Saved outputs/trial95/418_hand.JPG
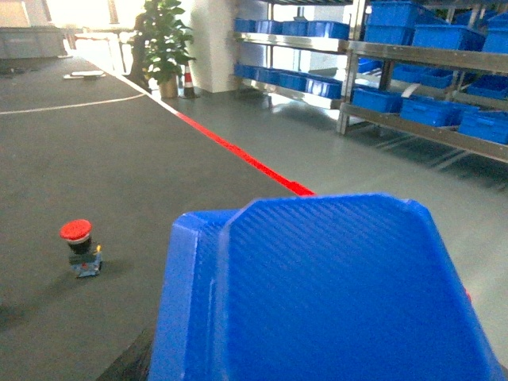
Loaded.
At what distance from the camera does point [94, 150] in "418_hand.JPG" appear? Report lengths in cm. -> The picture puts point [94, 150] in "418_hand.JPG" at a depth of 87.2 centimeters.
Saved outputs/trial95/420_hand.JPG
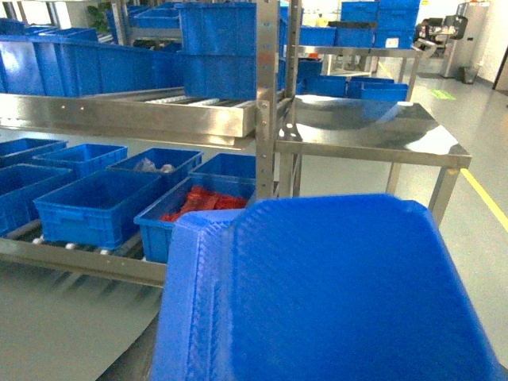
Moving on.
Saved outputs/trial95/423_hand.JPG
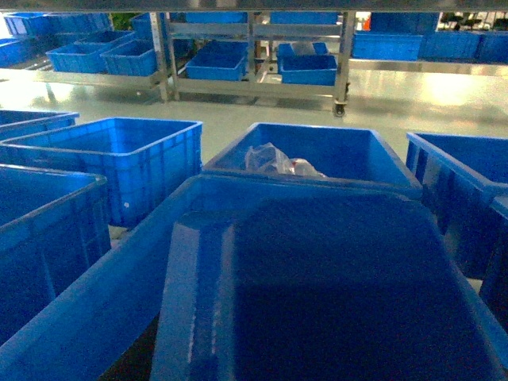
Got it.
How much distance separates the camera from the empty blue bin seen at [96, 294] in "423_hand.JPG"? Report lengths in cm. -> The empty blue bin seen at [96, 294] in "423_hand.JPG" sits 26.3 centimeters from the camera.
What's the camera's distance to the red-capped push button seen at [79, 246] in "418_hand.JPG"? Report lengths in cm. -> From the lens, the red-capped push button seen at [79, 246] in "418_hand.JPG" is about 42.5 centimeters away.
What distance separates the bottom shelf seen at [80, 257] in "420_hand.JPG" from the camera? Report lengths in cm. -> Looking through the camera, the bottom shelf seen at [80, 257] in "420_hand.JPG" is about 115.4 centimeters away.
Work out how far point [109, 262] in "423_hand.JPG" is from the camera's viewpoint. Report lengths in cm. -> From where the picture was taken, point [109, 262] in "423_hand.JPG" is about 28.4 centimeters away.
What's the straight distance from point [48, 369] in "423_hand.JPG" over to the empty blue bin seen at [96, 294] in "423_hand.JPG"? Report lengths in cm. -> Measured in 3D, the distance from point [48, 369] in "423_hand.JPG" to the empty blue bin seen at [96, 294] in "423_hand.JPG" is 6.0 centimeters.
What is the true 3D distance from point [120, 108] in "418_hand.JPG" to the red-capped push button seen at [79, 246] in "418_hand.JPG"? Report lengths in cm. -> Measured point to point, point [120, 108] in "418_hand.JPG" and the red-capped push button seen at [79, 246] in "418_hand.JPG" are 94.4 centimeters apart.
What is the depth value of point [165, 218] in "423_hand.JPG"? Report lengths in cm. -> The camera depth at point [165, 218] in "423_hand.JPG" is 38.9 centimeters.
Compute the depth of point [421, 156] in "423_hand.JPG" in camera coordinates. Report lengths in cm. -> The estimated depth of point [421, 156] in "423_hand.JPG" from the camera is 76.3 centimeters.
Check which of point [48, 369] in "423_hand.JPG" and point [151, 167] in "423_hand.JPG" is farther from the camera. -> Comparing point [48, 369] in "423_hand.JPG" with point [151, 167] in "423_hand.JPG", the object at greater depth is point [151, 167] in "423_hand.JPG".
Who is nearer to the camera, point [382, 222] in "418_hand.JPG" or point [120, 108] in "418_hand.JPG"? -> Comparing how far point [382, 222] in "418_hand.JPG" and point [120, 108] in "418_hand.JPG" are from the camera, the nearer is point [382, 222] in "418_hand.JPG".
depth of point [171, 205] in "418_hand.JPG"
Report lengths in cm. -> Looking through the camera, point [171, 205] in "418_hand.JPG" is about 63.2 centimeters away.
